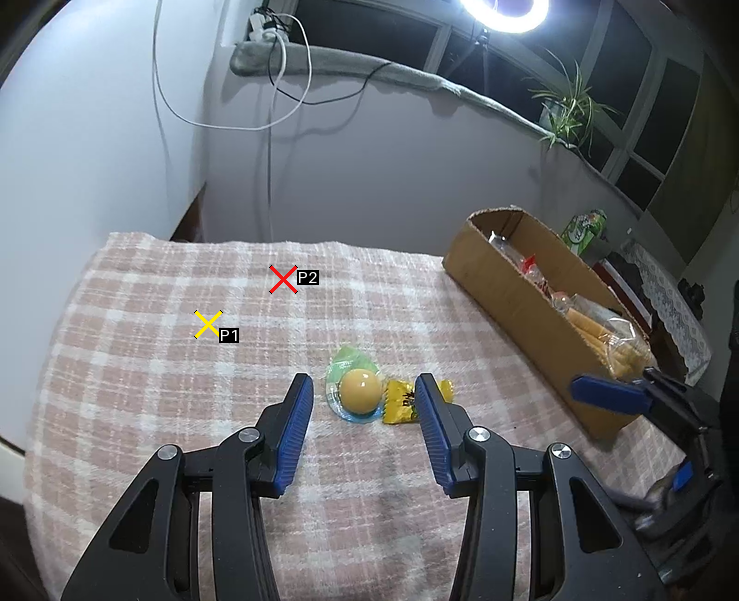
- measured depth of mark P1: 0.170 metres
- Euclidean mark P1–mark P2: 0.068 metres
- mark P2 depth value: 0.213 metres
